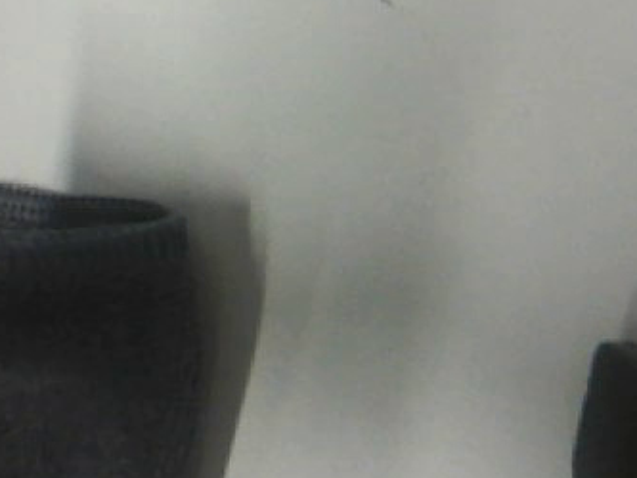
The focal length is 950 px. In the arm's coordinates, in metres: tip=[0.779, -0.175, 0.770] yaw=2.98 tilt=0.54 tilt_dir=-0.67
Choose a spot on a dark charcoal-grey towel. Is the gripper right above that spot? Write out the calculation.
Dark charcoal-grey towel: pixel (14, 322)
Where the gripper would land: (316, 342)
Gap right in the image ≈ -0.040 m
Gap up in the image ≈ 0.004 m
Image right, in the arm's axes = (cos(yaw), sin(yaw)) = (cos(2.98), sin(2.98)) = (-0.987, 0.161)
Image up, in the arm's axes = (-sin(yaw), cos(yaw)) = (-0.161, -0.987)
Move = gap right × image right + gap up × image up = -0.040 × (-0.987, 0.161) + 0.004 × (-0.161, -0.987) = (0.039, -0.010) m
New position = tip + move = (0.779, -0.175) + (0.039, -0.010) = (0.818, -0.185) m
Length of the move = √(0.039² + (-0.010)²) = 0.040 m
Lined up (within 0.02 m)? 0.040 ≥ 0.02, so no
